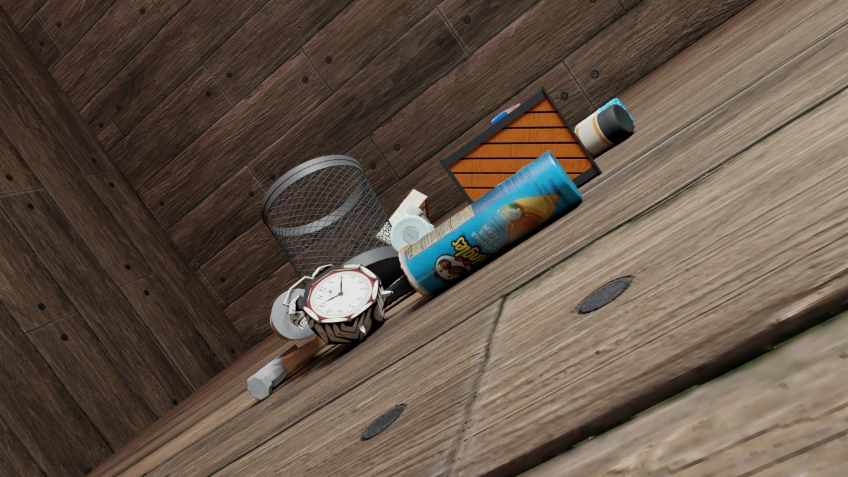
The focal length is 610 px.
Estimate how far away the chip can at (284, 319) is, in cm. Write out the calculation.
Edges: (286, 291), (297, 340)
Real span across the view: about 8.3 cm
Span in the image = sqrt((297 - 286)^2 + (340 - 291)^2) = 50 px
Depth = focal length * real span / span in the image = 610 * 8.3 / 50 = 101.3 cm
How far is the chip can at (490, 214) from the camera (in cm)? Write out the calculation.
Edges: (409, 282), (568, 174)
Real span across the view: about 23.7 cm
Span in the image = sqrt((568 - 409)^2 + (282 - 174)^2) = 192 px
Depth = focal length * real span / span in the image = 610 * 23.7 / 192 = 75.3 cm
